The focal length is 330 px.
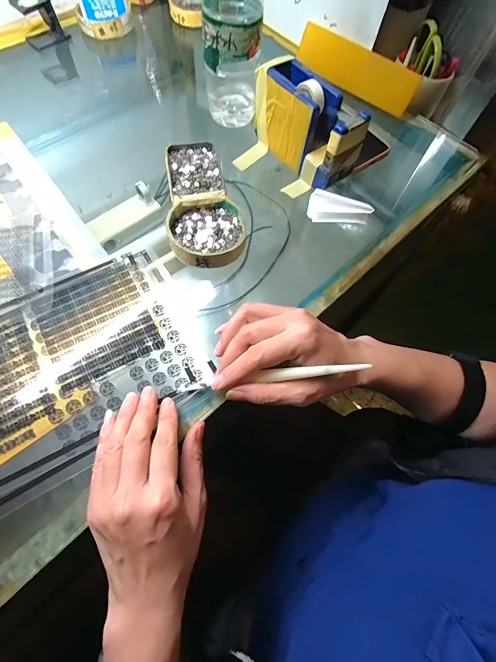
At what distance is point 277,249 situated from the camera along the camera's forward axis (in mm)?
572

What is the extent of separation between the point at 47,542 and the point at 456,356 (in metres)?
0.387

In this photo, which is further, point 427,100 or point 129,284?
point 427,100

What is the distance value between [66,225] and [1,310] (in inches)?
4.36

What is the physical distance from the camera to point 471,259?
3.634 feet

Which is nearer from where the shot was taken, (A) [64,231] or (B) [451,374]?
(B) [451,374]

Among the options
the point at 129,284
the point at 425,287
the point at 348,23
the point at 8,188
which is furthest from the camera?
the point at 425,287

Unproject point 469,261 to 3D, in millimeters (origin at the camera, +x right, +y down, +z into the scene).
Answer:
(755, -238, 1116)

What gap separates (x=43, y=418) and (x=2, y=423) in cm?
3.1

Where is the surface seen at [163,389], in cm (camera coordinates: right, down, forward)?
(-7.4, 5.1, 28.6)

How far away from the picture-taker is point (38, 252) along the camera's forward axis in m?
0.334

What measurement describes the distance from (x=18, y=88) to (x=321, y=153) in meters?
0.570

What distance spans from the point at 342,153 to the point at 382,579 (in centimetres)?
37.1

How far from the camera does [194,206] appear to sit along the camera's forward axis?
0.353m

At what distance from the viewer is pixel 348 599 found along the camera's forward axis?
8.00 inches

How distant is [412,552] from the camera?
19.7cm

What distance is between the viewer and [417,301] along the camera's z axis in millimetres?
1312

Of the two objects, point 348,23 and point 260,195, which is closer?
point 348,23

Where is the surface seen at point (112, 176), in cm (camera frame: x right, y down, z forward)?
(-25.8, -29.5, 62.4)

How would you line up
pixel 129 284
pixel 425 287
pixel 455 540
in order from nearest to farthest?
pixel 455 540, pixel 129 284, pixel 425 287

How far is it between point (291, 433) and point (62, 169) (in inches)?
25.44

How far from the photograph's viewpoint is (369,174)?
60.8cm

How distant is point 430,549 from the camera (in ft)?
0.632
